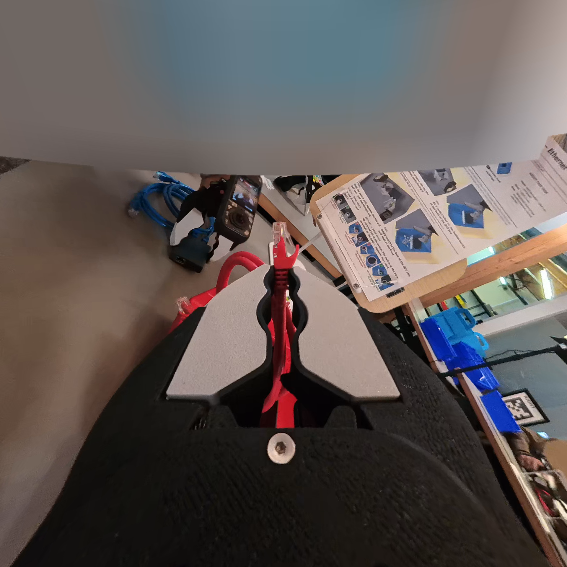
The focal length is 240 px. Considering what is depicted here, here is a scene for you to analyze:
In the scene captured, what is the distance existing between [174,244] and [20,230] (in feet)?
0.554

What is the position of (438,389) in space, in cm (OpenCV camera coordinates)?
(4.3, 2.9, 6.5)

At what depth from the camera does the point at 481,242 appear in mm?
493

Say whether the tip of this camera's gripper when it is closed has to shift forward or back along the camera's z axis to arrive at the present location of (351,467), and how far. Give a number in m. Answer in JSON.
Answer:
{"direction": "back", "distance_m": 0.098}

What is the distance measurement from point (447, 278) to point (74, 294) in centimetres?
62.1

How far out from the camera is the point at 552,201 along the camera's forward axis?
1.446 ft

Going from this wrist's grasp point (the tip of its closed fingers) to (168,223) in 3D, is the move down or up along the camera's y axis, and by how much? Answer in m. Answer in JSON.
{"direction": "up", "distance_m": 0.094}

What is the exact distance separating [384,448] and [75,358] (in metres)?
0.306

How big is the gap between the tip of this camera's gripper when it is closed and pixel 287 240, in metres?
0.650

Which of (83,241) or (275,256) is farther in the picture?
(83,241)

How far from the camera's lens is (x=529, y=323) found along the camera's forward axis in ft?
9.839

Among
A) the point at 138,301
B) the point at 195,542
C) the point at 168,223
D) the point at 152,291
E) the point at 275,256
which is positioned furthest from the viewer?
the point at 168,223

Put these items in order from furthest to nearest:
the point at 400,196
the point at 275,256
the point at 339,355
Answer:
the point at 400,196 > the point at 275,256 > the point at 339,355

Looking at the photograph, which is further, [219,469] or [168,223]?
[168,223]

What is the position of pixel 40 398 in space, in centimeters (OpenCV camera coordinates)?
(-21.7, 10.2, 21.2)

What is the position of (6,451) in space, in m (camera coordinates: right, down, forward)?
(-0.216, 0.131, 0.186)

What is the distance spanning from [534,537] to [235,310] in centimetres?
175.9

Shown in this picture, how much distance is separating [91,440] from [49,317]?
27.1cm

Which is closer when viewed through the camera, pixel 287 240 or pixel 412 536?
pixel 412 536

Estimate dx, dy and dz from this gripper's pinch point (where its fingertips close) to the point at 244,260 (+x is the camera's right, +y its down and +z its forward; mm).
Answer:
(-27, -9, 24)

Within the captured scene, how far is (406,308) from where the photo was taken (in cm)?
183.7

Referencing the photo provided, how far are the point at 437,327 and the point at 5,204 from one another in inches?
79.29

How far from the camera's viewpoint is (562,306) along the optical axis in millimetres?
2851

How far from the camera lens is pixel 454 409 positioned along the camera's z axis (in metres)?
0.061

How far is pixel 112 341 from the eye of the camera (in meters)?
0.275

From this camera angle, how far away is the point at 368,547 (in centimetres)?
3.8

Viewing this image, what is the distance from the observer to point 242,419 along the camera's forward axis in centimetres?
29.4
